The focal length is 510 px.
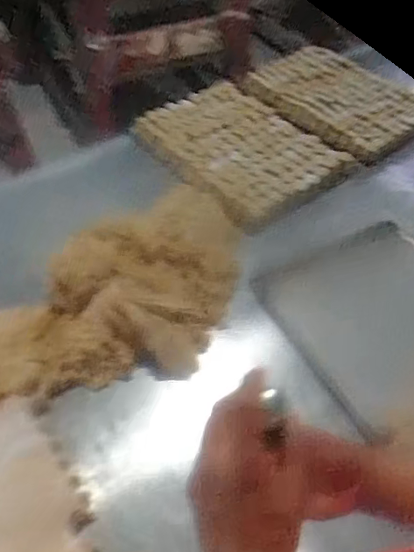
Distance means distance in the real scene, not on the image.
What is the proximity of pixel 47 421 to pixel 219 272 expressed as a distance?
374 millimetres

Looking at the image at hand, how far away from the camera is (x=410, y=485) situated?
52.9 cm

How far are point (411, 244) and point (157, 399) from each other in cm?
59.0

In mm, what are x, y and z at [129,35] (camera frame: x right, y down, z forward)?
(-360, -1110, 2347)

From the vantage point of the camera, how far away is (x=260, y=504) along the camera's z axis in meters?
0.387

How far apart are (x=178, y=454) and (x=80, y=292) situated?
0.301 meters

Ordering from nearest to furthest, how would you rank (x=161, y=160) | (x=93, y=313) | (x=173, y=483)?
(x=173, y=483)
(x=93, y=313)
(x=161, y=160)

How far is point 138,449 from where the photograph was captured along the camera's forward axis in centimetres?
75.3

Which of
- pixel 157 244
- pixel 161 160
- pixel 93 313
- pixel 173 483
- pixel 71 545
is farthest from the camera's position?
pixel 161 160

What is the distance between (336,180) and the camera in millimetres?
1128

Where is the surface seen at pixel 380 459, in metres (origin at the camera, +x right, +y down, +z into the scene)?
(0.183, 0.193, 0.542)

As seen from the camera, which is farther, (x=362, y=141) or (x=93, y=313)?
(x=362, y=141)

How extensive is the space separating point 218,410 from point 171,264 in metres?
0.484

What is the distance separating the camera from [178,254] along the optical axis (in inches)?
35.30

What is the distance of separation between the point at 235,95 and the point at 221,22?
1442mm

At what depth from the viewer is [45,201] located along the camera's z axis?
4.111 ft

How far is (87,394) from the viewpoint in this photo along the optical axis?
2.583 ft

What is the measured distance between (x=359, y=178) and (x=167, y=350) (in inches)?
24.24

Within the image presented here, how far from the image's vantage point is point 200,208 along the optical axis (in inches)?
38.85

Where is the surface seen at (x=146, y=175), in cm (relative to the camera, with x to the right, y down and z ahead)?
(-13.5, -22.4, 114.3)

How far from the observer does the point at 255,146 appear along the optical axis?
1185 mm

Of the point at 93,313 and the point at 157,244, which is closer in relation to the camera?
the point at 93,313

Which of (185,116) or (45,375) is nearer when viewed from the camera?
(45,375)
